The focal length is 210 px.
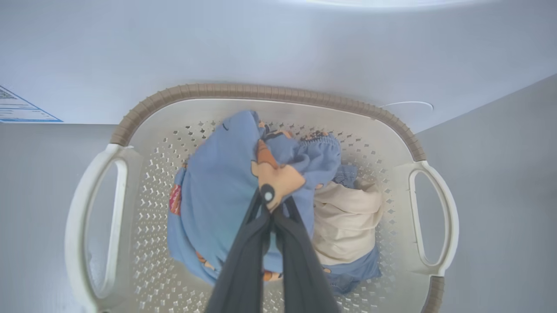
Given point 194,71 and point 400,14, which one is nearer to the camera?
point 400,14

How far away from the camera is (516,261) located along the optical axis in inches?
15.04

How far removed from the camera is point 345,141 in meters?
0.254

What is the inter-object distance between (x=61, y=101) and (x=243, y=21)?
6.71 inches

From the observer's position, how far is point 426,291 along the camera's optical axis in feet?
0.635

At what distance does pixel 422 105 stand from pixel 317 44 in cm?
17.2

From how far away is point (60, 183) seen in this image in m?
0.261

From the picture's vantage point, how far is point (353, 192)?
24.3 cm

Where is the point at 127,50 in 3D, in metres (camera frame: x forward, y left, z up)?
(0.121, 0.085, 0.058)

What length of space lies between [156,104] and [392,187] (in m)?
0.250

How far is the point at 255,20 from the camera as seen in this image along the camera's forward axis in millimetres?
112

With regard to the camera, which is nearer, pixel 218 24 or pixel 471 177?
pixel 218 24

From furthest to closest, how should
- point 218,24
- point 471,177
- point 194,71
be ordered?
point 471,177
point 194,71
point 218,24

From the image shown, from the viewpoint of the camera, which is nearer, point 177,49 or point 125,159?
point 177,49

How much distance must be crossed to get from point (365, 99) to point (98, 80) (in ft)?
0.718

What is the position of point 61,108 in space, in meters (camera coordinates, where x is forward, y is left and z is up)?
(0.180, 0.186, 0.037)

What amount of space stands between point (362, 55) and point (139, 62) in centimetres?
14.4

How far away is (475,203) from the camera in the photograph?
401 mm

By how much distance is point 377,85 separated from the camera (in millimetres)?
185

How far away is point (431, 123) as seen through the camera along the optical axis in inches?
11.79

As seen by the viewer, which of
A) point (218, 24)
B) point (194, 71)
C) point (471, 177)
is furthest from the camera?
point (471, 177)

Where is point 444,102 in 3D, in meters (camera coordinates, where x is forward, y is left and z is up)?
(0.228, -0.179, 0.053)

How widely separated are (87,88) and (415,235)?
1.026 ft
